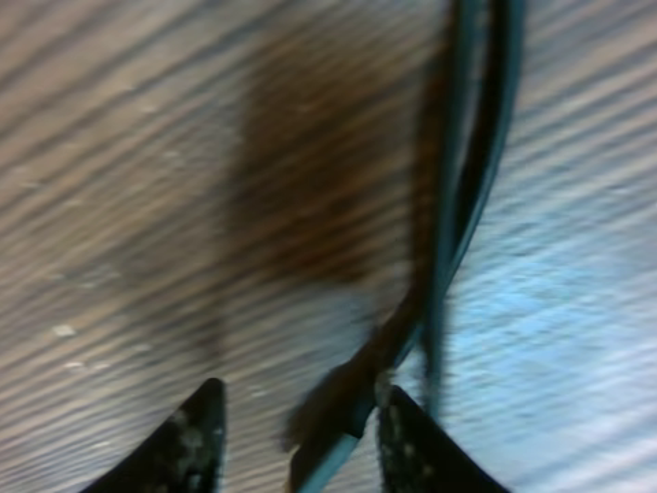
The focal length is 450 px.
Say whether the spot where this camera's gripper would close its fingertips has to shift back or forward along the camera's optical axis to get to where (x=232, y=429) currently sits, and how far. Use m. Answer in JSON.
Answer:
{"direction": "forward", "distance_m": 0.018}

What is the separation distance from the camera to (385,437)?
8.9 centimetres

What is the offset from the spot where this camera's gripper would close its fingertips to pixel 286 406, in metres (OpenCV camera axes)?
(-0.005, 0.005, 0.013)

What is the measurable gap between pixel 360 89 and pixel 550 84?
0.103ft

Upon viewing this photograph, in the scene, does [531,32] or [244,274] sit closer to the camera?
[531,32]

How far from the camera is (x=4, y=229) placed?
9.3cm

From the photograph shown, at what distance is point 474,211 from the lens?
0.084m

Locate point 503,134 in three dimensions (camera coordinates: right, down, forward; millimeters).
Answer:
(30, -19, 78)

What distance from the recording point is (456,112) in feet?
0.254

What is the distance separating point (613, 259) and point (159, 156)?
89mm

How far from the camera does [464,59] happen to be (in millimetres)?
74

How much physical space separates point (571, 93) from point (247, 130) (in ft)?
0.183

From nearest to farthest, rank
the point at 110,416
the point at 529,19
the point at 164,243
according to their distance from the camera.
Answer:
the point at 529,19
the point at 164,243
the point at 110,416

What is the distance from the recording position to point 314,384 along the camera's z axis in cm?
10.5

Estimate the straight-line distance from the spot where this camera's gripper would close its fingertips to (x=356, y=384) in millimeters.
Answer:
15

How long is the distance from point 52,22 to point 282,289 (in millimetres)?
65

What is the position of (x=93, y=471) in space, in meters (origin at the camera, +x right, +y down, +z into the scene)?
(-0.068, 0.065, 0.124)

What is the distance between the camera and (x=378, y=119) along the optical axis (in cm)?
7.9

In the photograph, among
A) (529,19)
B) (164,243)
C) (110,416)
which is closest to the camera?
(529,19)

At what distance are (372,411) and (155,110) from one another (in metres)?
0.081

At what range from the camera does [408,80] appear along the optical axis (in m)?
0.076

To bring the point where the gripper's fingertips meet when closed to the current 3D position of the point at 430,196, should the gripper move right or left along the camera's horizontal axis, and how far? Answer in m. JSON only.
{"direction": "right", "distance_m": 0.024}

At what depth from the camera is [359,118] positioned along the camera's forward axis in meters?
0.079

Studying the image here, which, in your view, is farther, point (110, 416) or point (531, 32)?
point (110, 416)

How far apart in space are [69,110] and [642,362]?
127mm

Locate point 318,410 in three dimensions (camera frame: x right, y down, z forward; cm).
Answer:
(-0.3, 4.0, 10.8)

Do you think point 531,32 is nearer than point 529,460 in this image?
Yes
